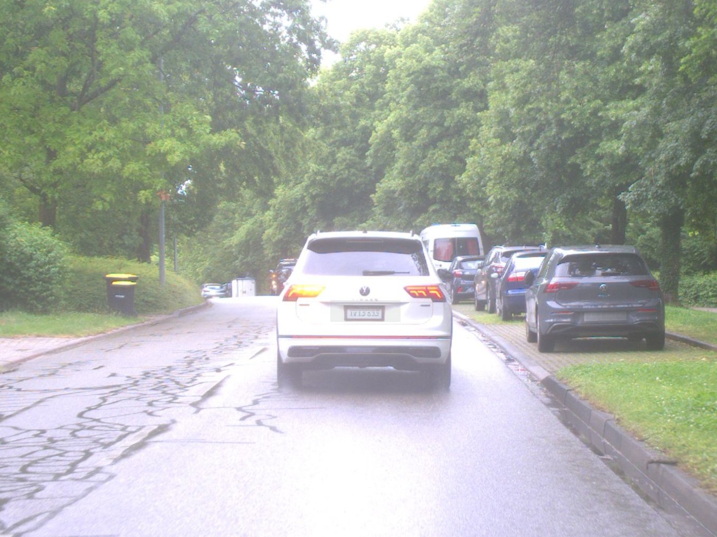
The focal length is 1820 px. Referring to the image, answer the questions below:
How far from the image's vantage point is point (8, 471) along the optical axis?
501 inches

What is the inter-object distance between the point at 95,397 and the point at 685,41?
24592 mm

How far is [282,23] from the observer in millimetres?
45185

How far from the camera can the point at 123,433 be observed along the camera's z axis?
1478 centimetres

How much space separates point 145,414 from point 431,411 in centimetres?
260

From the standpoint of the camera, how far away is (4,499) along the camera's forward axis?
1115 centimetres

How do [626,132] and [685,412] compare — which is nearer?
[685,412]

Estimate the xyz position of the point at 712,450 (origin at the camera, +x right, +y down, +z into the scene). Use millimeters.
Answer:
(2286, 1167, 11757)

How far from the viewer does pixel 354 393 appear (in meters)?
18.1

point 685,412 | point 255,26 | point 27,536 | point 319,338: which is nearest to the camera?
point 27,536

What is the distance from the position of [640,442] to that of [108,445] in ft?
13.3

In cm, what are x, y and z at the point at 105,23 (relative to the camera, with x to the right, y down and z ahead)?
(-714, -688, 5149)

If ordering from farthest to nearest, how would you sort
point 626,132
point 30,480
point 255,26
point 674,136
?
point 626,132, point 255,26, point 674,136, point 30,480

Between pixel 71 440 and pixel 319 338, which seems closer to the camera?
pixel 71 440

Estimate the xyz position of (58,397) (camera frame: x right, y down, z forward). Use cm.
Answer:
(-314, 134, 1911)

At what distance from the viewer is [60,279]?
3835 cm

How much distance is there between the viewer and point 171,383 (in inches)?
801

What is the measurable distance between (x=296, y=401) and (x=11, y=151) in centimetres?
2871

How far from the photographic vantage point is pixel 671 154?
136 ft

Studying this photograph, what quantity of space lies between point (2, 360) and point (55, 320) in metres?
8.64

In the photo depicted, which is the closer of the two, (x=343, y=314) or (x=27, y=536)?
(x=27, y=536)

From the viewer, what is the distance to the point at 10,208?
3578 cm

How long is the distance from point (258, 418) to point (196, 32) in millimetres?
33163
